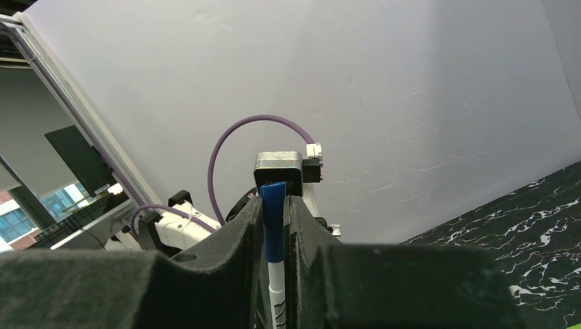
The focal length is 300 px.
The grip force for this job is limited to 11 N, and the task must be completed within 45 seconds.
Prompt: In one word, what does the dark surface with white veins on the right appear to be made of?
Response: Marble

Prompt: Quick one: depth of the blue cap seen at [273, 233], in centimetres? A rough figure will do.
Response: 15 centimetres.

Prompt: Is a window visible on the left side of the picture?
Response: Yes, a window is visible.

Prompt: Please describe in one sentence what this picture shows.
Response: Dark gripper fingers hold an upright blue and white pen-like object, with robotic equipment and a curved purple cable behind it, a pale panel in the background and a dark veined surface at the right.

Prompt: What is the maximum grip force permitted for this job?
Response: 11 N

